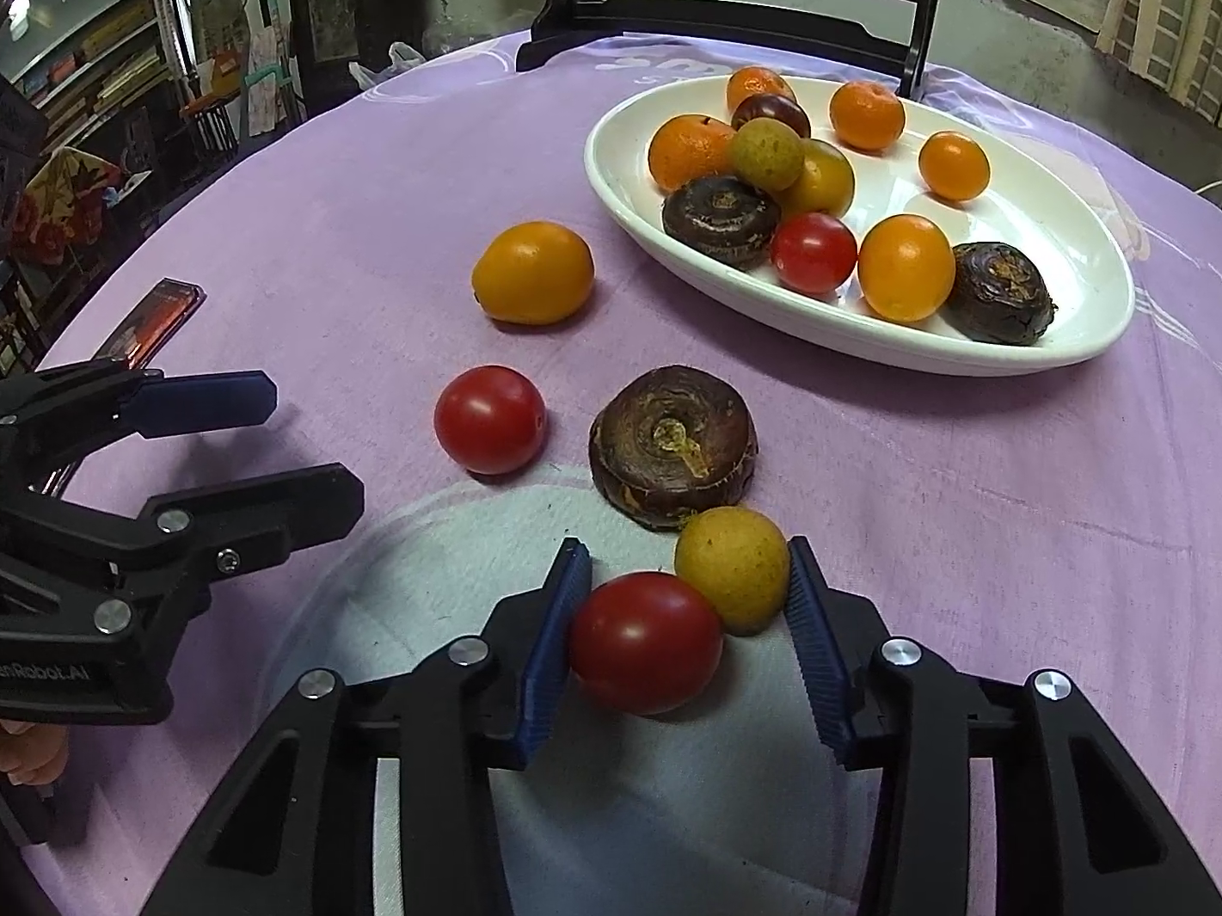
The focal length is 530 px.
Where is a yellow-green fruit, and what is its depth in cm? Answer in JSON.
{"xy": [733, 578], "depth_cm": 10.5}
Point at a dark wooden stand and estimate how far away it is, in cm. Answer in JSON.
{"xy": [727, 16], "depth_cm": 37.1}
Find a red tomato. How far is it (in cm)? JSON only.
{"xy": [644, 642], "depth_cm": 9.1}
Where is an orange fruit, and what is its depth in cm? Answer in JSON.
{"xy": [532, 272], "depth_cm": 16.1}
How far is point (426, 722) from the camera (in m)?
0.060
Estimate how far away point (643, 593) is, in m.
0.098
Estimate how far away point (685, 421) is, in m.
0.130
